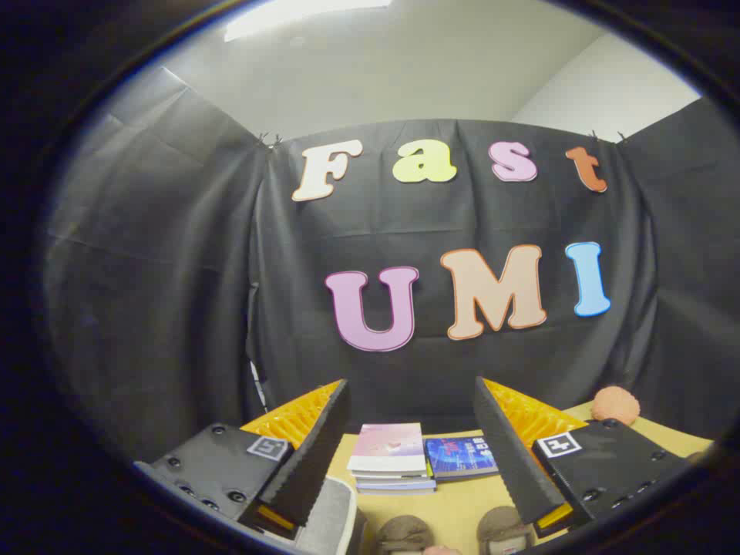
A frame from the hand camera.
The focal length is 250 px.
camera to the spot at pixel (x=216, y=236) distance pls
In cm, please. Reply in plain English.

The distance from the camera to the spot at pixel (x=216, y=236) is 76.7 centimeters.

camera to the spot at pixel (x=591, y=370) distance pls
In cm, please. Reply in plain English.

The distance from the camera to the spot at pixel (x=591, y=370) is 61.4 centimeters.

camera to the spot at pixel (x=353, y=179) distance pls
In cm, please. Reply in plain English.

The distance from the camera to the spot at pixel (x=353, y=179) is 94.0 centimeters.

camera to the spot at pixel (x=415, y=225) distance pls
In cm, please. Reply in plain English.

The distance from the camera to the spot at pixel (x=415, y=225) is 86.6 centimeters.

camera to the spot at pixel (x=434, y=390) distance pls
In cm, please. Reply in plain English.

The distance from the camera to the spot at pixel (x=434, y=390) is 79.7 centimeters.

